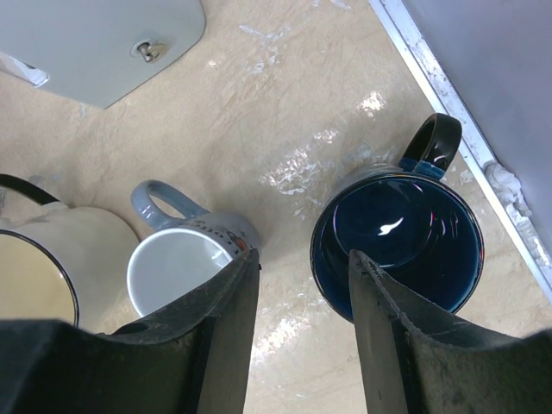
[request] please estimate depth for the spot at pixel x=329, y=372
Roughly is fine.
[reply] 307 mm
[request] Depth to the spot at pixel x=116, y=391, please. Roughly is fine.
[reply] 47 mm
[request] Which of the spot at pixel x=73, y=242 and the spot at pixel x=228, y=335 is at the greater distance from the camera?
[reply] The spot at pixel x=73, y=242
